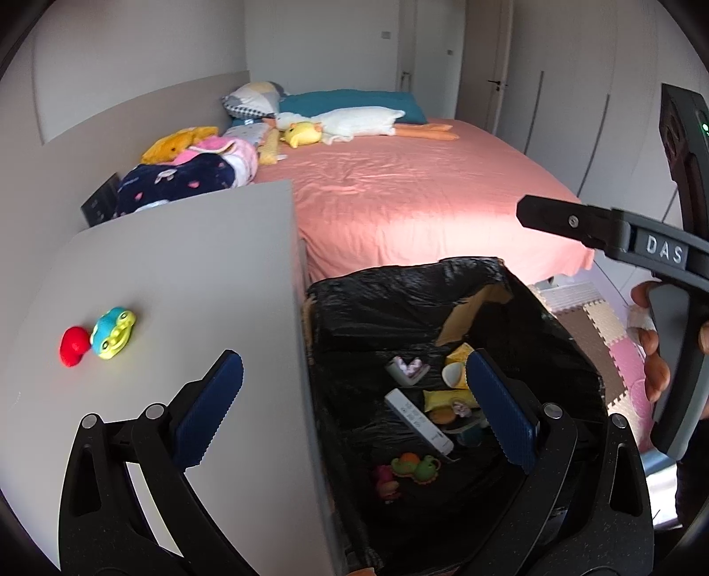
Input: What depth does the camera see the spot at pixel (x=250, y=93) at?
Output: roughly 139.0 cm
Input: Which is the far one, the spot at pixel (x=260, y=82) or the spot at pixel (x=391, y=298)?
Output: the spot at pixel (x=260, y=82)
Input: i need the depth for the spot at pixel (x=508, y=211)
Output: roughly 92.6 cm
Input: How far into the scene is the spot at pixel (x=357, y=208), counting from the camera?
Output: roughly 87.4 cm
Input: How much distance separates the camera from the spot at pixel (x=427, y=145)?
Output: roughly 134.8 cm
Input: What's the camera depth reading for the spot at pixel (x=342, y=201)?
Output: roughly 89.7 cm
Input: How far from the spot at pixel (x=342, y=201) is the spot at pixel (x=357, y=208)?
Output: roughly 6.3 cm
